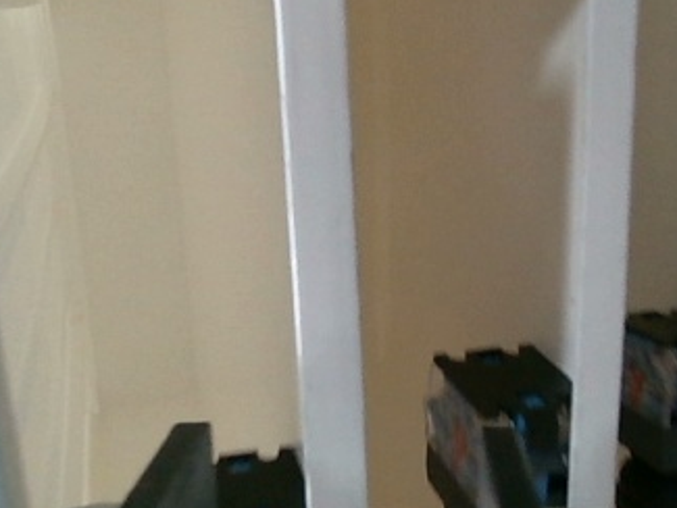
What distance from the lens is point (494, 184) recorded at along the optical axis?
0.197 meters

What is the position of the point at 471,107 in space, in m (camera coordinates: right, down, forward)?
(0.033, -0.036, 0.194)

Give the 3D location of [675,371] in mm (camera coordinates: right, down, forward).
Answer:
(97, 34, 228)

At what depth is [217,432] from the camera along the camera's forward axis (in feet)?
1.259

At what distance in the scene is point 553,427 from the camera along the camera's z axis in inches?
7.59

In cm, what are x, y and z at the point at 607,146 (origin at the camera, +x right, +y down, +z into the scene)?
(5.8, -2.3, 16.9)

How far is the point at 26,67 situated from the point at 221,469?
0.438 feet

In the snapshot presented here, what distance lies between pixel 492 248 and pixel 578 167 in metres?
0.037

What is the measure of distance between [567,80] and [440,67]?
0.117 feet

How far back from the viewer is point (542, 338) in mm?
201

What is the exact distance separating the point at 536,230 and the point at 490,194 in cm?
1.5

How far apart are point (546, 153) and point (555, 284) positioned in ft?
0.106

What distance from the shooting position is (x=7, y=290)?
16.0 centimetres

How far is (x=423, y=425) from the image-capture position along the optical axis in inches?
9.31

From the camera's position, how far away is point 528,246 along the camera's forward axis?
195 millimetres

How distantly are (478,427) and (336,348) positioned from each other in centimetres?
5.4

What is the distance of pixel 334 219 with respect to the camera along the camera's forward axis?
147 millimetres

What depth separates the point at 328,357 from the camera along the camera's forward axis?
157 millimetres
